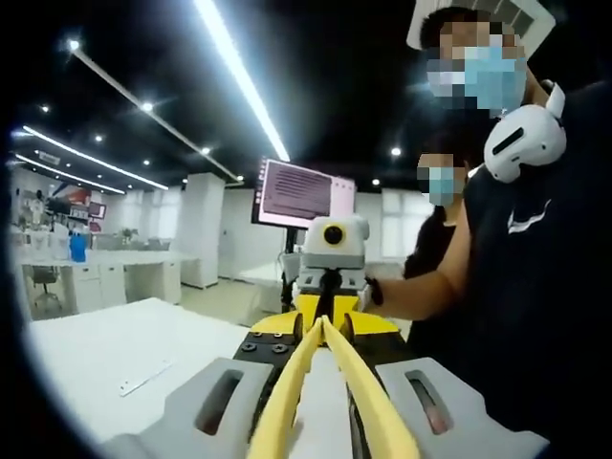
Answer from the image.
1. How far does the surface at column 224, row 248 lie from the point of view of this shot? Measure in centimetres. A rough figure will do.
It's roughly 470 cm from the lens.
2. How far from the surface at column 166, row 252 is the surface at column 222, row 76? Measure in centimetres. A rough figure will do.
The distance is about 341 cm.
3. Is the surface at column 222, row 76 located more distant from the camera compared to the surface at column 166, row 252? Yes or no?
no
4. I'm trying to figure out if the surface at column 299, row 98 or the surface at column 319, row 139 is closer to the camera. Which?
Pretty sure it's the surface at column 299, row 98.
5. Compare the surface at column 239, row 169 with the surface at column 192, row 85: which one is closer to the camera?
The surface at column 192, row 85, I think.
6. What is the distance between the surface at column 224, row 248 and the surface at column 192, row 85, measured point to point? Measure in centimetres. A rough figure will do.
Estimated: 389 cm.
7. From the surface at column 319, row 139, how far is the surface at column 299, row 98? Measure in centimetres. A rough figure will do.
roughly 101 cm
